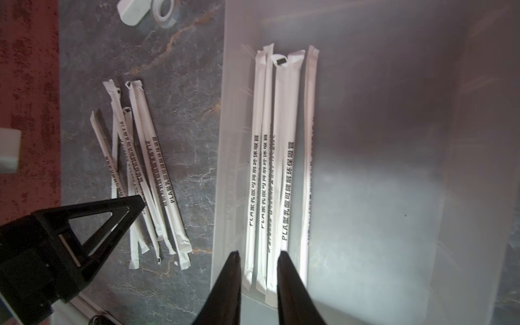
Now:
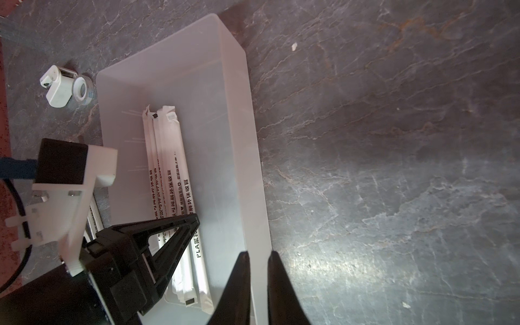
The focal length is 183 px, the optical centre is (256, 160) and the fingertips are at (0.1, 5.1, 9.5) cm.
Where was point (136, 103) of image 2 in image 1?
[254, 38]
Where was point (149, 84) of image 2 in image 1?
[273, 14]
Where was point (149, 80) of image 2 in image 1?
[277, 6]
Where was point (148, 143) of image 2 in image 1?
[258, 98]
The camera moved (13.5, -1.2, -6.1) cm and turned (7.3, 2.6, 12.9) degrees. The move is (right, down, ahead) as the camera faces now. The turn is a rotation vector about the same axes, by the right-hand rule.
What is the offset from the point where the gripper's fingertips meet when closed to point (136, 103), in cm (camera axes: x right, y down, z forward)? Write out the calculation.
Same point in image 1: (254, 38)
Lens distortion: small
Corrected for the turn = (254, 38) rotated by (-7.3, -2.6, -12.9) degrees = (223, 73)
Shift in x = 223 − 136 = 87 px
Pixels from centre = 223 − 256 = -33 px
Depth = (focal length × move right − pixels from centre × move ahead) / shift = (183 × 13.5 − (-33) × (-6.1)) / 87 = (2470.5 − 201.3) / 87 = 2269.2 / 87 = 26.1 cm
Right of the camera ≈ -17.2 cm
Down from the camera ≈ -7.5 cm
Offset = (right, down, depth) − fingertips = (-17.2, -7.5, 26.1) − (0.1, 5.1, 9.5) = (-17.3, -12.6, 16.6) cm
Would closing now pinch that exact spot? no
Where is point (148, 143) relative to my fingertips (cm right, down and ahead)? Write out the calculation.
Same point in image 1: (258, 98)
Lens distortion: small
Corrected for the turn = (258, 98) rotated by (-7.3, -2.6, -12.9) degrees = (239, 125)
Shift in x = 239 − 148 = 91 px
Pixels from centre = 239 − 256 = -17 px
Depth = (focal length × move right − pixels from centre × move ahead) / shift = (183 × 13.5 − (-17) × (-6.1)) / 91 = (2470.5 − 103.7) / 91 = 2366.8 / 91 = 26.0 cm
Right of the camera ≈ -15.5 cm
Down from the camera ≈ -2.1 cm
Offset = (right, down, depth) − fingertips = (-15.5, -2.1, 26.0) − (0.1, 5.1, 9.5) = (-15.6, -7.2, 16.5) cm
Would closing now pinch that exact spot? no
